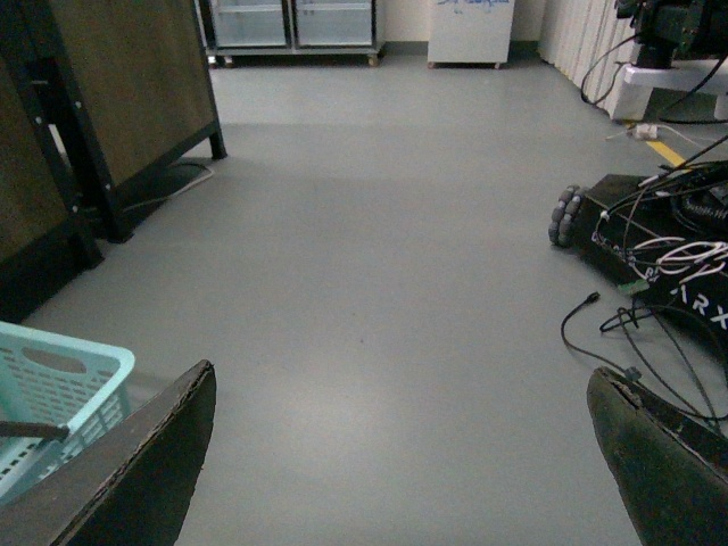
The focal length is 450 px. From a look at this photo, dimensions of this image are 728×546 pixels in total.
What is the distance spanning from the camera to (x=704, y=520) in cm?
6.9

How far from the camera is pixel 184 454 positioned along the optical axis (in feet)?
0.276

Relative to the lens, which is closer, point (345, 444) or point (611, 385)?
point (611, 385)

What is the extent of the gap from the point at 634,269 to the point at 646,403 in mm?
949

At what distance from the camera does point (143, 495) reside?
0.237 ft

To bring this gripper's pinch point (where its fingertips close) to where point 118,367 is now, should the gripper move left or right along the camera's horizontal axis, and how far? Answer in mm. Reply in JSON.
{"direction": "left", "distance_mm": 313}

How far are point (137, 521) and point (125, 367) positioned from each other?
0.536m

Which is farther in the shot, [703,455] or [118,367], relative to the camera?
[118,367]

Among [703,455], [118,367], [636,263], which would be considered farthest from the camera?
[636,263]

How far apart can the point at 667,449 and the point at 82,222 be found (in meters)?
1.259

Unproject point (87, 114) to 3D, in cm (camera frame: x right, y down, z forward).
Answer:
(-66.0, -39.1, 106.7)

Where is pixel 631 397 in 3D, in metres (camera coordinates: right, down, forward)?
(0.051, 0.023, 0.085)

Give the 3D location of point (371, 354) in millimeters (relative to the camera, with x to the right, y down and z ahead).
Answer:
(13, 140, 841)

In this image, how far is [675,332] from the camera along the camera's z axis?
0.849 m

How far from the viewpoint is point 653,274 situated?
853mm

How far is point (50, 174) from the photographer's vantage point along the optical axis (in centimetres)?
98.9

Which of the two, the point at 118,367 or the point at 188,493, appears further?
the point at 118,367

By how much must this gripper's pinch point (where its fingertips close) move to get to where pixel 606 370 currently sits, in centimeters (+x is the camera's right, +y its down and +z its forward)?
(4.4, -0.3, -0.5)

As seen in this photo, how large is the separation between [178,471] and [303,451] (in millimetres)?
639

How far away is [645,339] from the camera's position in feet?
2.783

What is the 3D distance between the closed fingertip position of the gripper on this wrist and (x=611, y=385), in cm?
4.3

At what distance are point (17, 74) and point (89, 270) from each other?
44.1 centimetres

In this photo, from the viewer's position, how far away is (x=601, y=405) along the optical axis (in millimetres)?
94

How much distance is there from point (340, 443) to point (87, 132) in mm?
946

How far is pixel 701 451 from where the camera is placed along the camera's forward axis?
0.234 ft

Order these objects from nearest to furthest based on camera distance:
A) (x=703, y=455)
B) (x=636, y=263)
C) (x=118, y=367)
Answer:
(x=703, y=455), (x=118, y=367), (x=636, y=263)

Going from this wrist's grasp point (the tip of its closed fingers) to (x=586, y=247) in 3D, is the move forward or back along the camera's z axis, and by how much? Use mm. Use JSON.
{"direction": "forward", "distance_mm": 929}
